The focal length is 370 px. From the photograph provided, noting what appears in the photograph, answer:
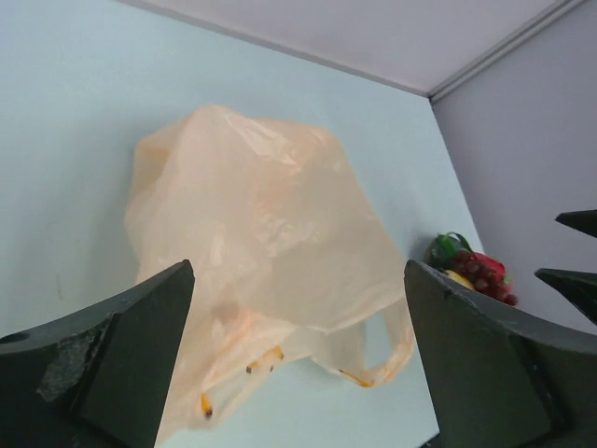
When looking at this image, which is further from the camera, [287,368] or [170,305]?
[287,368]

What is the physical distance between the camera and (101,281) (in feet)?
1.226

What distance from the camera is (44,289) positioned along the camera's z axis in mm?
342

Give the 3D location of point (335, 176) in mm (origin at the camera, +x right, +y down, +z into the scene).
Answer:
(51, -76, 556)

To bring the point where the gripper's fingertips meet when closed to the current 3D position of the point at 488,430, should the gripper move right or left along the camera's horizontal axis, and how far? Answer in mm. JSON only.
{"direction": "right", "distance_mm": 46}

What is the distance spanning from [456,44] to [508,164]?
12.39 inches

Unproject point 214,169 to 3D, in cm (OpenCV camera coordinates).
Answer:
(-8.8, -5.8, 36.7)

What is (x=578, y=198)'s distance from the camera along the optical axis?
788 millimetres

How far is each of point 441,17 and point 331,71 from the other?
0.821 ft

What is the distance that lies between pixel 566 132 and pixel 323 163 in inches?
24.45

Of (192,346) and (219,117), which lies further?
(219,117)

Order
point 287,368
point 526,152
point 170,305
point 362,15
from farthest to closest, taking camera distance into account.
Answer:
point 526,152
point 362,15
point 287,368
point 170,305

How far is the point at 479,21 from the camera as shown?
78.3cm

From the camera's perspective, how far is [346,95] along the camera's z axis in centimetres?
75.7

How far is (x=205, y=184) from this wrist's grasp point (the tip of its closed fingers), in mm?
229

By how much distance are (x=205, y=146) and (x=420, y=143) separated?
65.0 centimetres

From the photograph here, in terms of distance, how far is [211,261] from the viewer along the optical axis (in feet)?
1.057

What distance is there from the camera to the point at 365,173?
70.4cm

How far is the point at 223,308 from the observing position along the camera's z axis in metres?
0.320

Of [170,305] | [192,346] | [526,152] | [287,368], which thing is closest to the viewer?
[170,305]

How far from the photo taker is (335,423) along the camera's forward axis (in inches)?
19.00

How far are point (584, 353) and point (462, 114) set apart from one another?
104.5 centimetres

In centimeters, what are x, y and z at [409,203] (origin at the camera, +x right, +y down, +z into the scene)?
(22.3, -4.8, 75.8)

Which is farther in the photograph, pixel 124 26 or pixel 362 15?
pixel 362 15

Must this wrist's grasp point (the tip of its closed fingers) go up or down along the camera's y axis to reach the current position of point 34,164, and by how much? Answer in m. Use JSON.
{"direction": "up", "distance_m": 0.082}

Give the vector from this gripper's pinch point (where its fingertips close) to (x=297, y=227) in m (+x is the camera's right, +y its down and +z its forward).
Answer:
(-0.004, -0.017, 0.309)

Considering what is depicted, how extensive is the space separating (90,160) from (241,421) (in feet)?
1.117
